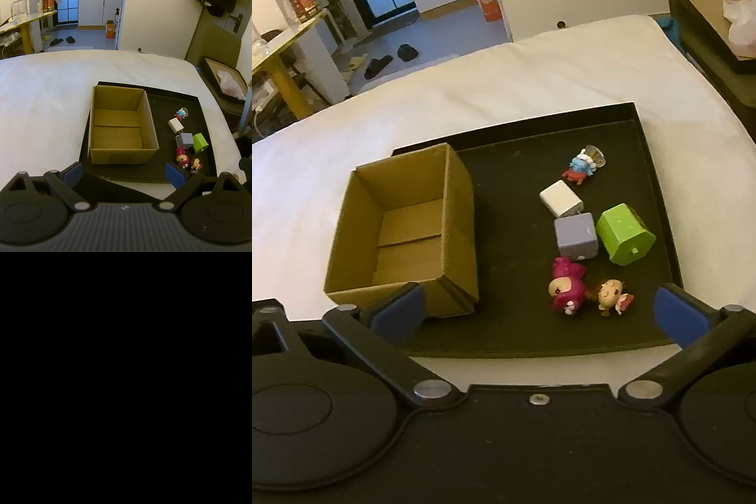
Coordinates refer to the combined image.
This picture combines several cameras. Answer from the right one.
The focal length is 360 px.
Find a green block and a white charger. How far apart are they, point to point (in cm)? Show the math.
Green block: pixel (624, 236), depth ≈ 36.8 cm
White charger: pixel (561, 198), depth ≈ 45.6 cm
Offset in the image plane ≈ 7.3 cm
Depth offset = 45.6 - 36.8 = 8.8 cm
Straight-line distance = √(offset in the image plane² + depth offset²) = √(7.3² + 8.8²) = 11.4 cm
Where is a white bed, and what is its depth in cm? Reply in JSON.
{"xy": [553, 74], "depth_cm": 69.8}
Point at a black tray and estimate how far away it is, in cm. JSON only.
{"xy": [530, 329], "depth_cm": 36.9}
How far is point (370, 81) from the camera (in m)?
2.059
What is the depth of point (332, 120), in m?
0.841
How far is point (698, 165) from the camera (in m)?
0.456
